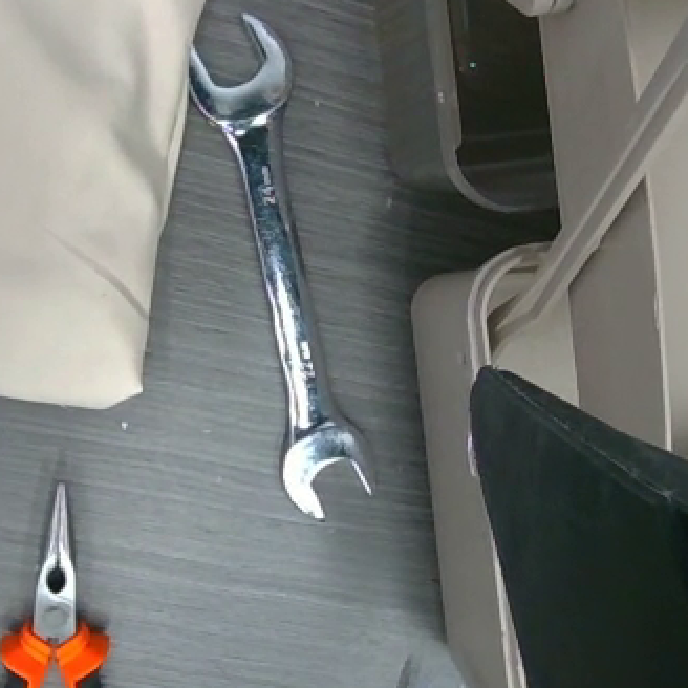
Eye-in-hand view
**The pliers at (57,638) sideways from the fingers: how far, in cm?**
7.6 centimetres to the left

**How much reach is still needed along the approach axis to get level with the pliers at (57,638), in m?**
Roughly 0.023 metres

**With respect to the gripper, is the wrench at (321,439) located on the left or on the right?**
Right

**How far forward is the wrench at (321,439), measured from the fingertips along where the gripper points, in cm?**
Roughly 10.1 centimetres

